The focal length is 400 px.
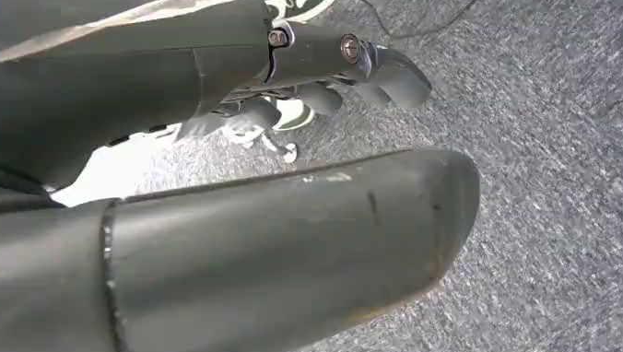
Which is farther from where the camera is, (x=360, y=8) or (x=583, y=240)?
(x=360, y=8)

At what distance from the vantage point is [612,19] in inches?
20.83

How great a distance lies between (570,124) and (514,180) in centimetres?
10.6

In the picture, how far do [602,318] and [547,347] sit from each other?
0.081m

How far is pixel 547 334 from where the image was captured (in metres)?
0.519

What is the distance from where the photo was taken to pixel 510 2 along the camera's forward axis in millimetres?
638

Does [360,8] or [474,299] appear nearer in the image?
[474,299]

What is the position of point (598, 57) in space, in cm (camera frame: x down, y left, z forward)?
(-16.4, -39.7, 53.2)

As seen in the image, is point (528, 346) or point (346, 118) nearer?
point (528, 346)

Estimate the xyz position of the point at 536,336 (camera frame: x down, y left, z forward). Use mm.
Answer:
(225, -315, 528)

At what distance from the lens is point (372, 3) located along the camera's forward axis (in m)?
0.851

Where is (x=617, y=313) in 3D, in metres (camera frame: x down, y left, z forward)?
(0.173, -0.383, 0.469)

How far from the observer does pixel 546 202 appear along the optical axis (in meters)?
0.547

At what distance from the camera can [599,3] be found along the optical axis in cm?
54.4

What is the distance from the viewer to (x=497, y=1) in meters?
0.654

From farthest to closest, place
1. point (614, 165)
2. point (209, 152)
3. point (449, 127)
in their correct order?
point (209, 152), point (449, 127), point (614, 165)

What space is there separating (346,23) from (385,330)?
65.5 cm

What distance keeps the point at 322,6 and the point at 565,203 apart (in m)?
0.635

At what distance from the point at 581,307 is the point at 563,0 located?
443mm

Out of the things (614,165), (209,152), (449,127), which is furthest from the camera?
(209,152)

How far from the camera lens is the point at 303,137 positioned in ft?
3.106

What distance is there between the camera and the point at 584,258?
1.649ft
